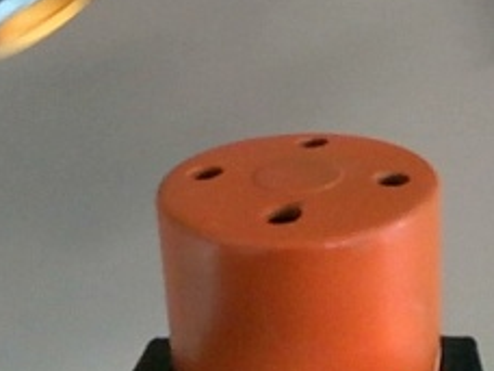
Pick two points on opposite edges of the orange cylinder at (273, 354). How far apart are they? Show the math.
Real span ≈ 4.0 cm
Opposite edges: (174, 354), (438, 354)
Span in pixels = 438 - 174 = 264 px
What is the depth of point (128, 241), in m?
0.39
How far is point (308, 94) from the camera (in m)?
0.36
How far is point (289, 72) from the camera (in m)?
0.35
